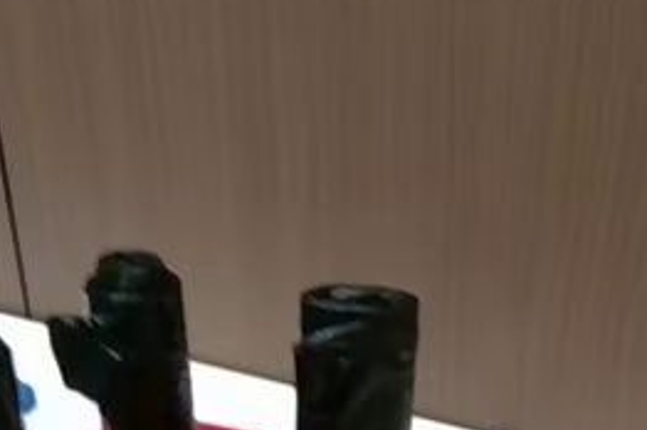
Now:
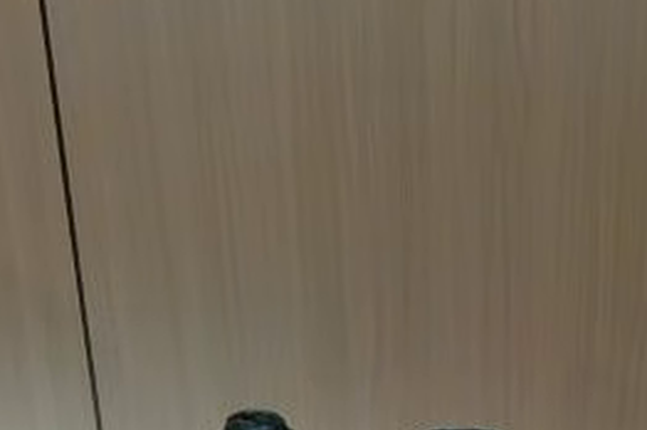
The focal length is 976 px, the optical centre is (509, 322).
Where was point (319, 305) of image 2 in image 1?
[248, 143]
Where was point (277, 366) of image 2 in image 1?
[203, 210]
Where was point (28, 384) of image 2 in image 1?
out of view
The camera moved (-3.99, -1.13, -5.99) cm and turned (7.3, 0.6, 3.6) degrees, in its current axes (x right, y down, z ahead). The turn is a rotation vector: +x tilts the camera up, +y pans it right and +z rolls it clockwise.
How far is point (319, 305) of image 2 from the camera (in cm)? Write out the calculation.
Match in image 1: (248, 143)
Lens distortion: small
With the camera's turn undone = (248, 143) rotated by (-7.3, -0.6, -3.6) degrees = (234, 286)
Parallax in x = 234 - 319 = -85 px
Pixels from centre = 234 - 509 = -275 px
Depth = (focal length * move right - pixels from centre * move ahead) / parallax = (976 * (-3.99) - (-275) * (-5.99)) / (-85) = (-3894.24 - 1647.25) / (-85) = -5541.49 / (-85) = 65.2 cm
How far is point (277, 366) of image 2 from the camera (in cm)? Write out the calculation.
Match in image 1: (203, 210)
Lens distortion: small
With the camera's turn undone = (203, 210) rotated by (-7.3, -0.6, -3.6) degrees = (191, 354)
Parallax in x = 191 - 277 = -86 px
Pixels from centre = 191 - 509 = -318 px
Depth = (focal length * move right - pixels from centre * move ahead) / parallax = (976 * (-3.99) - (-318) * (-5.99)) / (-86) = (-3894.24 - 1904.82) / (-86) = -5799.06 / (-86) = 67.4 cm
